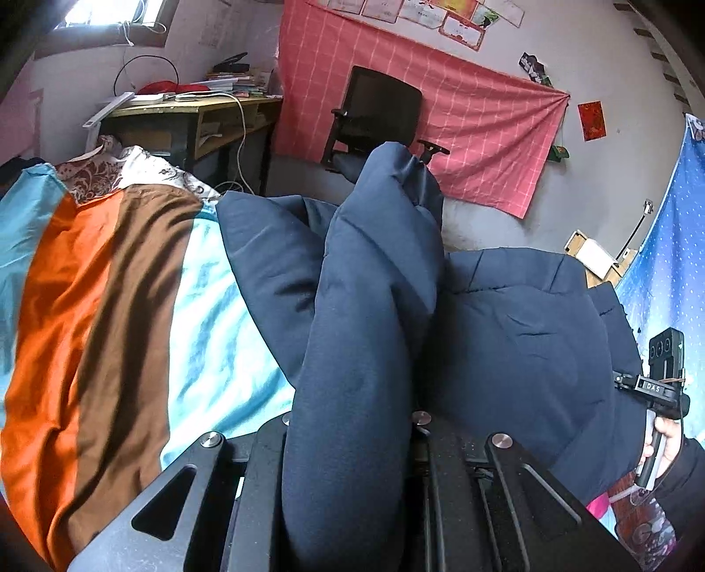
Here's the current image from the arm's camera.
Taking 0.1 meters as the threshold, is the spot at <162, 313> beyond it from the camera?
yes
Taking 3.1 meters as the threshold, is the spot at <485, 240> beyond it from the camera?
no
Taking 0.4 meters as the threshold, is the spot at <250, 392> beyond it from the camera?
no
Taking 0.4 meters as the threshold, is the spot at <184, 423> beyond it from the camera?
no
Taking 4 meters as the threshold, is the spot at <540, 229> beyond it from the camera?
no
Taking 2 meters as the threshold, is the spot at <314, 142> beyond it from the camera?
no
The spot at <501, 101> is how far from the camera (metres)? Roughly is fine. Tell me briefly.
In this image, the depth of the spot at <501, 101> is roughly 1.18 meters.
